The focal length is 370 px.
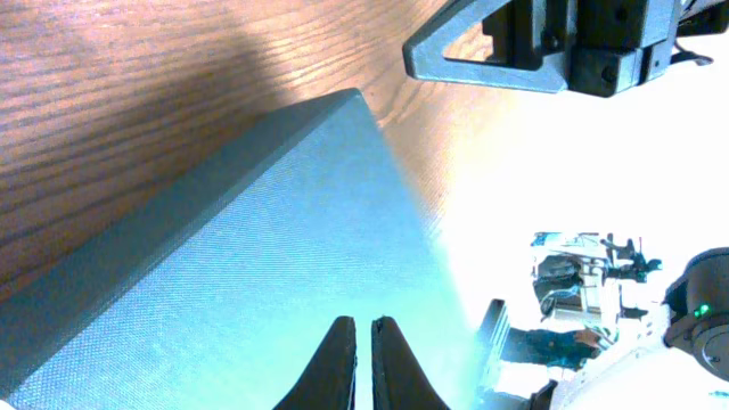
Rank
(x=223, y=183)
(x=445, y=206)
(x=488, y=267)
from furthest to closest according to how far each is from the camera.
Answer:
1. (x=488, y=267)
2. (x=445, y=206)
3. (x=223, y=183)

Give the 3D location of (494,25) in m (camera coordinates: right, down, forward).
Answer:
(0.064, -0.091, 0.186)

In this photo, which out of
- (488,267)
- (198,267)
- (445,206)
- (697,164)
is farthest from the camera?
(697,164)

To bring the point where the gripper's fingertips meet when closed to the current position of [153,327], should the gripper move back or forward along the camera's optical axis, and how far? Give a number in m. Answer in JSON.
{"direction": "forward", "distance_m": 0.037}

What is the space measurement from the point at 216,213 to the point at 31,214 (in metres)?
0.091

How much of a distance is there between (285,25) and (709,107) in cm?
78.5

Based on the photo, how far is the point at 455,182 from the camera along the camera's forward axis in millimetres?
537

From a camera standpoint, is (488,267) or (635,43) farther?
(488,267)

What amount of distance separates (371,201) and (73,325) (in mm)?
160

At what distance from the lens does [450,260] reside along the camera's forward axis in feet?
1.704

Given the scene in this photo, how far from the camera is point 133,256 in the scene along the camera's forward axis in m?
0.142

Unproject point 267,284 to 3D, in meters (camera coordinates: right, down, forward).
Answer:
(-0.047, 0.037, 0.172)

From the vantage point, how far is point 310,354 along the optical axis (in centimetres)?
19.2

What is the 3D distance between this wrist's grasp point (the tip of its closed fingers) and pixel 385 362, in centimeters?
2.8

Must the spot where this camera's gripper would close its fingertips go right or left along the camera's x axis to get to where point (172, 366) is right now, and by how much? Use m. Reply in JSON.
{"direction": "left", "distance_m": 0.072}

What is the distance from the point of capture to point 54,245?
173mm

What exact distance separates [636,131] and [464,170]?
0.435m

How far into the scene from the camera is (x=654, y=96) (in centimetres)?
69.7

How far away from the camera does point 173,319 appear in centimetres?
13.8

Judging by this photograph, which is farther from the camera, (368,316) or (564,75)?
(368,316)

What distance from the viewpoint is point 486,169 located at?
0.644 metres

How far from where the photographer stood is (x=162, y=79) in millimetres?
213

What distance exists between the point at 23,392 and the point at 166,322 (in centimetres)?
4.1

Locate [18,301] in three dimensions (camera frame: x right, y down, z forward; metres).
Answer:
(-0.145, 0.040, 0.153)

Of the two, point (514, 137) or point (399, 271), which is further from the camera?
point (514, 137)

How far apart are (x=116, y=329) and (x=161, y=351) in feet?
0.060

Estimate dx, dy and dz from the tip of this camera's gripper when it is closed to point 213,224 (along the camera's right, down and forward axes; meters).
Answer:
(-0.062, -0.026, 0.057)
